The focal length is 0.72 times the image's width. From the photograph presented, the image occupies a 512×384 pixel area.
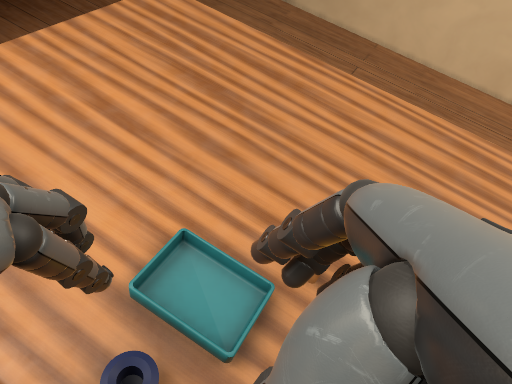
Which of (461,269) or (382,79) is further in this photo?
(382,79)

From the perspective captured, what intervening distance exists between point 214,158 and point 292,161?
0.14 metres

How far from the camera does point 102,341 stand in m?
0.42

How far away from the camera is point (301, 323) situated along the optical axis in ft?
0.30

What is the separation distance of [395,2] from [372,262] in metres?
3.12

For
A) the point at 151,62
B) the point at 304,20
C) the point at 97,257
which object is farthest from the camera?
the point at 304,20

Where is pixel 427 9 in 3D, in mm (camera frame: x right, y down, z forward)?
(1208, -1286, 2642)

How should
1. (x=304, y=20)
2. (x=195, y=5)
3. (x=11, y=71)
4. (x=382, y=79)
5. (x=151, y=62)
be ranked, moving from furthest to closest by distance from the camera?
(x=304, y=20) > (x=382, y=79) > (x=195, y=5) > (x=151, y=62) > (x=11, y=71)

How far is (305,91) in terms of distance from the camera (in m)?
0.84

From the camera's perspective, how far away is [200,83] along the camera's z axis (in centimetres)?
78.3

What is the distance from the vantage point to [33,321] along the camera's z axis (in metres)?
0.42

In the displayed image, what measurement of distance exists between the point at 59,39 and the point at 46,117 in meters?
0.25

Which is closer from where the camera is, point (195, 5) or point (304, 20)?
point (195, 5)

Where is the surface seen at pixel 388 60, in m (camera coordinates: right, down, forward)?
(0.988, -0.981, 2.796)

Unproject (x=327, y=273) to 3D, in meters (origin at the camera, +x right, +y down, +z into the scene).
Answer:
(0.104, 0.118, 0.543)

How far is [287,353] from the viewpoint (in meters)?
0.09

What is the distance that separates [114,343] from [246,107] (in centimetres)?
50.1

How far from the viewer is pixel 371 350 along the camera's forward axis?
78 mm

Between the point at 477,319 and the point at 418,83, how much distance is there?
9.623 feet

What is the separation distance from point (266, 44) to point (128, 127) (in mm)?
466

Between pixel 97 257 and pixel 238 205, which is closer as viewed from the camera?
pixel 97 257

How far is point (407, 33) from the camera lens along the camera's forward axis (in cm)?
279.6

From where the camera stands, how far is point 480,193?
2.413ft
